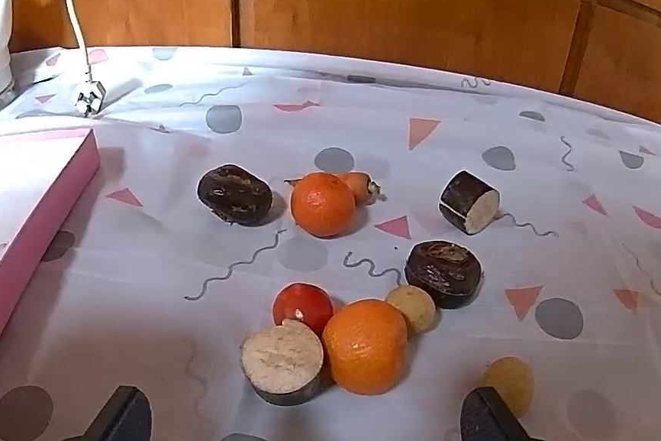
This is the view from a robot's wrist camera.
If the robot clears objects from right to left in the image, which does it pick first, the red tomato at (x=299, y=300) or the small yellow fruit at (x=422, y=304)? The small yellow fruit.
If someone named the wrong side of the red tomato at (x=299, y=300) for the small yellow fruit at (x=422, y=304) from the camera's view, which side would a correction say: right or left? Right.
